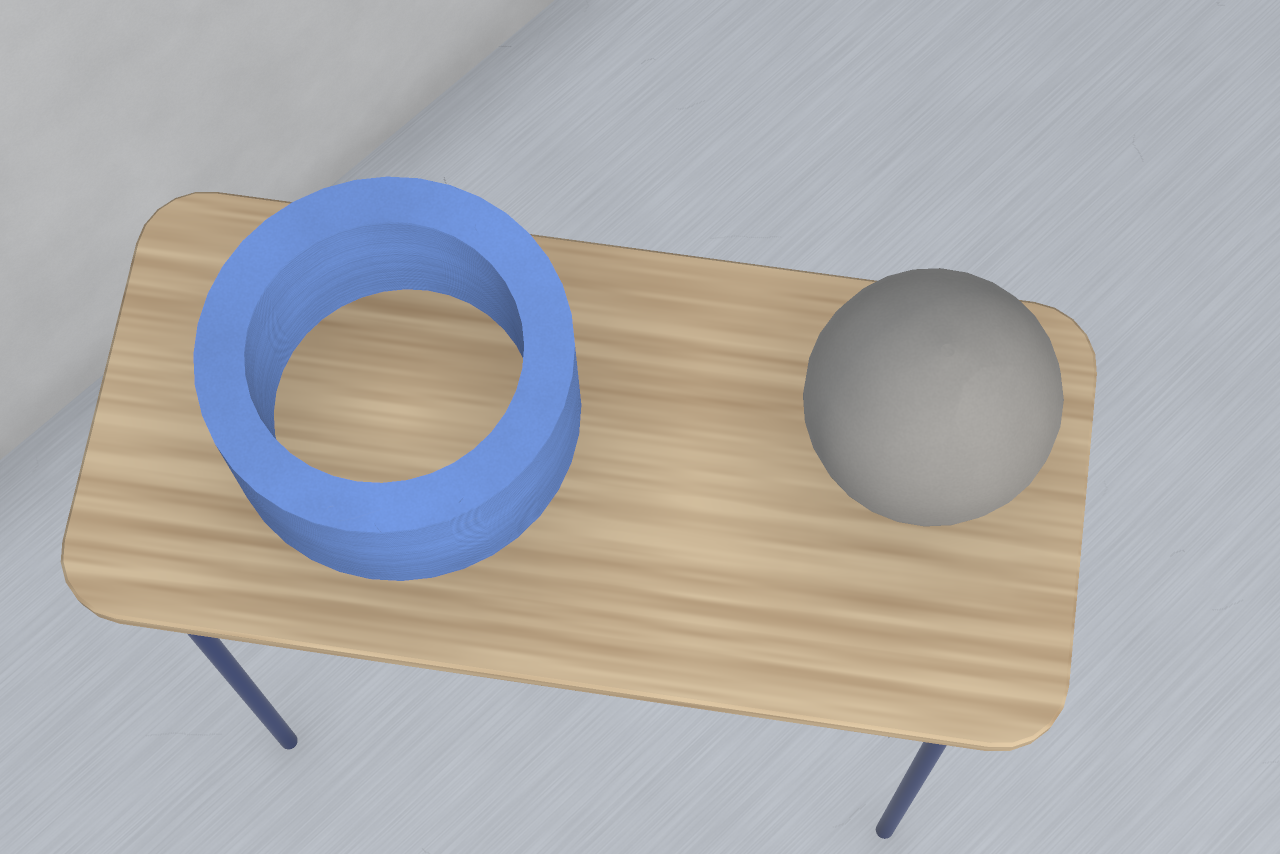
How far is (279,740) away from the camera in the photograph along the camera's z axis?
83.2 centimetres

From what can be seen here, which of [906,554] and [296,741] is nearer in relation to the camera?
[906,554]

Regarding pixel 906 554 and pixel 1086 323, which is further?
pixel 1086 323

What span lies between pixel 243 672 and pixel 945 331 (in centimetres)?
29.1

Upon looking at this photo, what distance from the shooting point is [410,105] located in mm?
928

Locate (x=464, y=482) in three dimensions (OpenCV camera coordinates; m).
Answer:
(-0.047, 0.015, 0.584)

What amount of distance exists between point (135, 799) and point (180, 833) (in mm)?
22

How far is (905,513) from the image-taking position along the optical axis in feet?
1.94

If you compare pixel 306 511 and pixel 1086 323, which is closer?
pixel 306 511

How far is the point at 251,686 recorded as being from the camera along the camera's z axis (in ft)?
2.48

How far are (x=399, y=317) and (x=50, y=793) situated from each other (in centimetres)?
30.1

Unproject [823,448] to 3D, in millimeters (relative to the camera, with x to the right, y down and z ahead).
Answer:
(49, 6, 594)

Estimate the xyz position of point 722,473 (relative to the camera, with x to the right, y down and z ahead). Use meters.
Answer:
(0.024, 0.013, 0.635)

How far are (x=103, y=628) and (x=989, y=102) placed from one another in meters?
0.43

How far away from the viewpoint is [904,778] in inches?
28.91

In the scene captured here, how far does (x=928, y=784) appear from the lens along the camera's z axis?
2.760 ft

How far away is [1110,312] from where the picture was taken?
0.91 metres

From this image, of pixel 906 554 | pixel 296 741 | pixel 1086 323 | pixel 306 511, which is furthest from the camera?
pixel 1086 323

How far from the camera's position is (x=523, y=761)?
846 mm

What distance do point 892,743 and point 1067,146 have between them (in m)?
0.27

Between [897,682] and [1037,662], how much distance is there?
0.130 feet

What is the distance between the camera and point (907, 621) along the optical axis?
620 mm

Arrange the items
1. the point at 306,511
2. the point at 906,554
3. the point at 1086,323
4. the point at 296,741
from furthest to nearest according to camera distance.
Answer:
the point at 1086,323 → the point at 296,741 → the point at 906,554 → the point at 306,511
